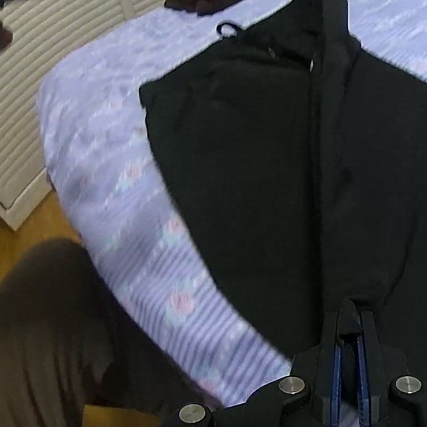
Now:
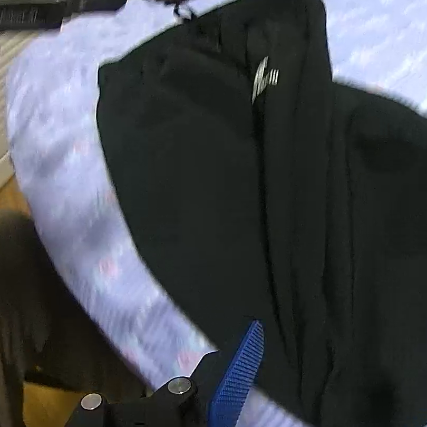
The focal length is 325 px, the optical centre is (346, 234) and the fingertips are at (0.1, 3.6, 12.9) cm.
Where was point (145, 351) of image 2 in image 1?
[229, 385]
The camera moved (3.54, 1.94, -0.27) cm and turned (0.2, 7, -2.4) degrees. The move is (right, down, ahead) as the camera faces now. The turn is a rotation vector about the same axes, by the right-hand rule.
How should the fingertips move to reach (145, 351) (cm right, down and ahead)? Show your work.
In image 1: (229, 385)
Lens distortion: too large to triangulate
Depth ≈ 19.5 cm
Right of the camera ≈ -14.8 cm
Down from the camera ≈ 8.6 cm
Offset = (right, down, depth) - fingertips = (-14.8, 8.6, 19.5) - (0.1, 3.6, 12.9) = (-14.9, 5.0, 6.6) cm
Between the fingers? no
